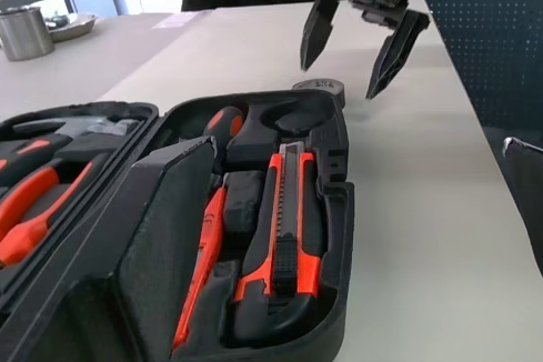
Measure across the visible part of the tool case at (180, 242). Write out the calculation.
Physical size ≈ 15.5 cm
Edge pixels: (36, 243), (352, 241)
Size in the image = √((352 - 36)² + (243 - 241)²) = 316 px
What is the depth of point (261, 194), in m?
0.262
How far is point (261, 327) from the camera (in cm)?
18.1
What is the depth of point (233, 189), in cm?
25.8
